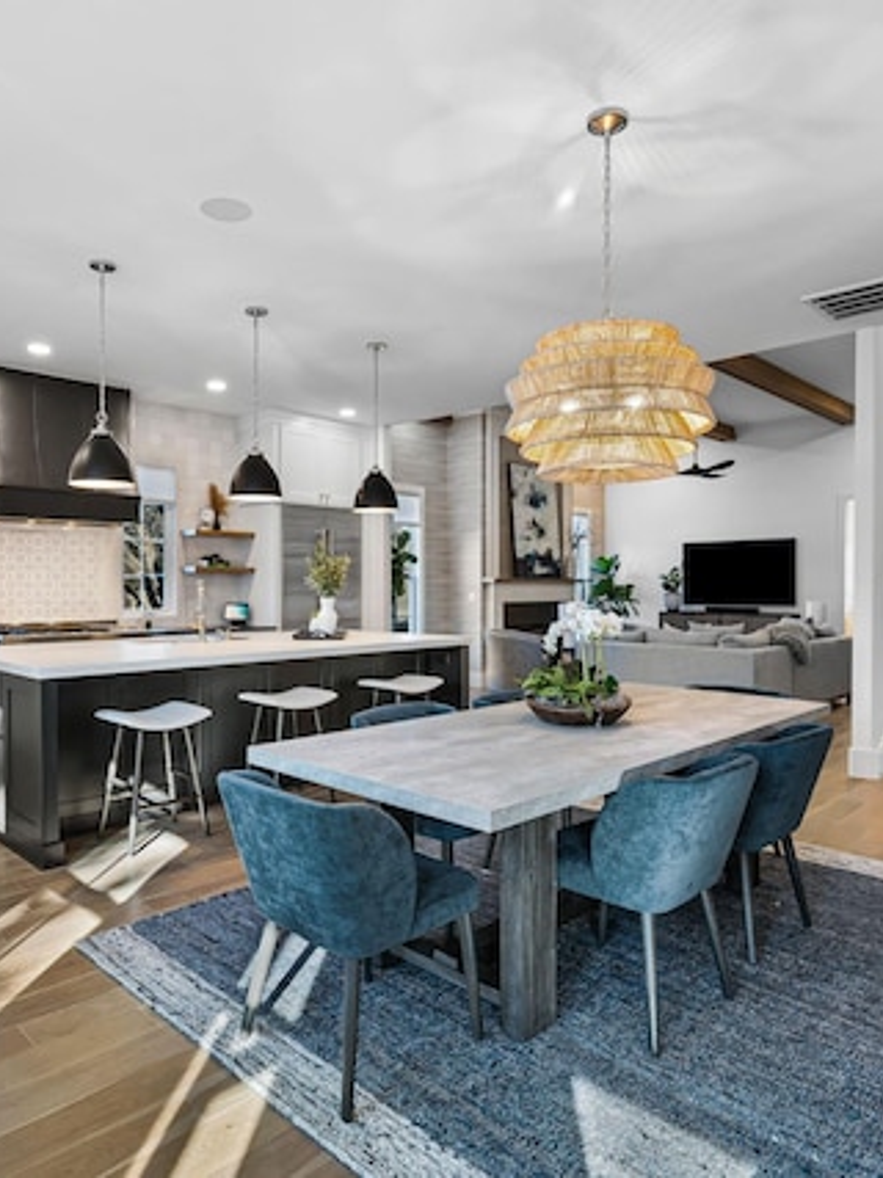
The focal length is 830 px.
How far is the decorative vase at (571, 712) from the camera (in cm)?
285.7
